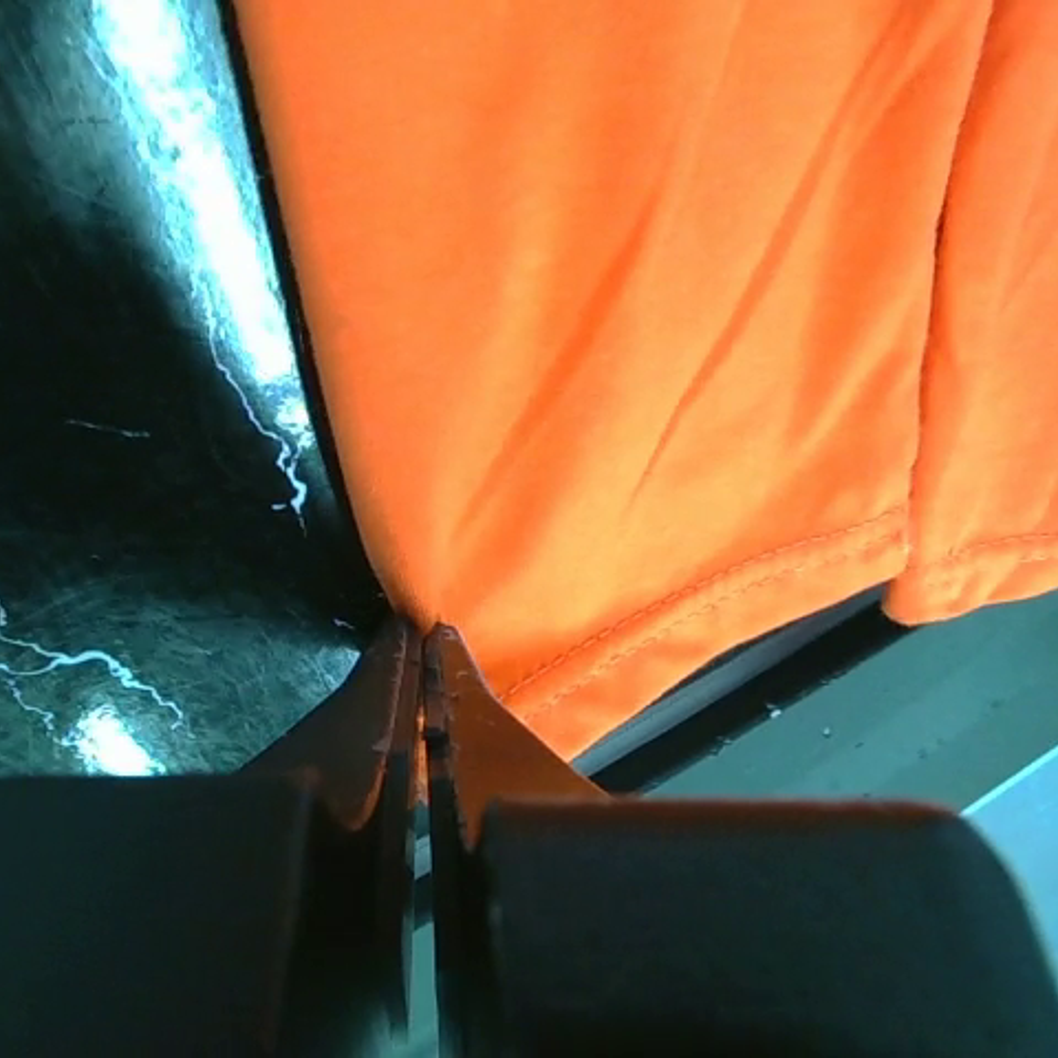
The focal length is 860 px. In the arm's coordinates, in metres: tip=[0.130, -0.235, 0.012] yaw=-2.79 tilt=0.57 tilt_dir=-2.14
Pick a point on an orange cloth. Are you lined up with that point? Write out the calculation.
Orange cloth: at (668, 380)
Where the gripper would land: (412, 633)
Error right in the image ≈ 0.042 m
Error up in the image ≈ 0.043 m
Image right, in the arm's axes = (cos(yaw), sin(yaw)) = (cos(-2.79), sin(-2.79)) = (-0.939, -0.344)
Image up, in the arm's axes = (-sin(yaw), cos(yaw)) = (0.344, -0.939)
Move = error right × image right + error up × image up = 0.042 × (-0.939, -0.344) + 0.043 × (0.344, -0.939) = (-0.025, -0.055) m
New position = tip + move = (0.130, -0.235) + (-0.025, -0.055) = (0.105, -0.290) m
Length of the move = √((-0.025)² + (-0.055)²) = 0.060 m
Lined up (within 0.02 m)? 0.060 ≥ 0.02, so no
